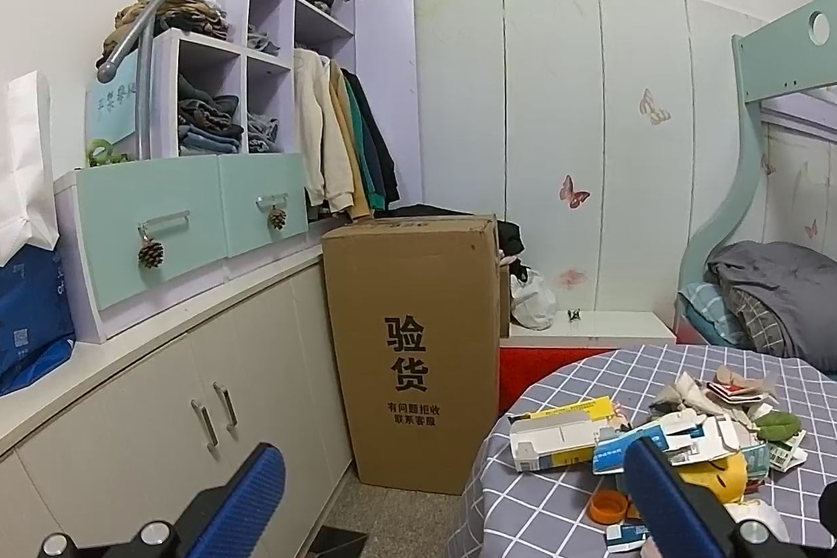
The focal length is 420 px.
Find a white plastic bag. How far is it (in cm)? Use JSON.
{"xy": [533, 301], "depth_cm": 150.3}
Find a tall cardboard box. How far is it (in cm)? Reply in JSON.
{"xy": [413, 295], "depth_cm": 104.3}
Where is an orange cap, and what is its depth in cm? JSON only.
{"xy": [608, 507], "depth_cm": 28.9}
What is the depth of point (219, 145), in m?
0.759
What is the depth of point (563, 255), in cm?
165.2
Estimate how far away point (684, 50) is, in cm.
123.3
